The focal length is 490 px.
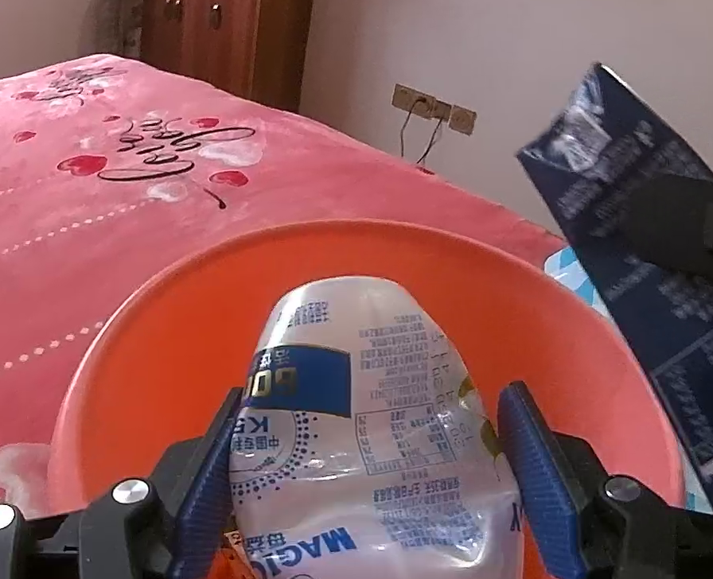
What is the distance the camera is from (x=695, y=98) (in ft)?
3.671

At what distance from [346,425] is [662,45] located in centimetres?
155.3

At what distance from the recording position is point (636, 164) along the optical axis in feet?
0.289

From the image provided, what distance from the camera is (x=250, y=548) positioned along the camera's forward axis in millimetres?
86

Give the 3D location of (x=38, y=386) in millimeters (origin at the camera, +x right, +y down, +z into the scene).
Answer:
(-307, 96, 393)

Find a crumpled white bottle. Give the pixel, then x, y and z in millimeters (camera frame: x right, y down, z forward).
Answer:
[376,467], at (4, 36, 94)

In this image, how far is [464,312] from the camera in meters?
0.244

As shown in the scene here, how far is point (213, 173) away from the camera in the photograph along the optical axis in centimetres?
73.5

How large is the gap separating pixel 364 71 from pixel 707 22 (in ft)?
4.247

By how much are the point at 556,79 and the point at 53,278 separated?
1.493 metres

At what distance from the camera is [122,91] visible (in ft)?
3.356

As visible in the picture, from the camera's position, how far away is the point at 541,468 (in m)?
0.084

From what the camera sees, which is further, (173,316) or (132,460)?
(173,316)

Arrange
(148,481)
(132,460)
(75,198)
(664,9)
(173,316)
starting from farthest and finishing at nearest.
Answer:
1. (664,9)
2. (75,198)
3. (173,316)
4. (132,460)
5. (148,481)

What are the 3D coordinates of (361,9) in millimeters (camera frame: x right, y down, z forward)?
(11, -1088, 1684)

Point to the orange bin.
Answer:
[130, 355]

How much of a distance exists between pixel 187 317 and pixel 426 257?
117 mm

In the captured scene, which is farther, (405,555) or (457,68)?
(457,68)

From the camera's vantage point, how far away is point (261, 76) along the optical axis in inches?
71.71
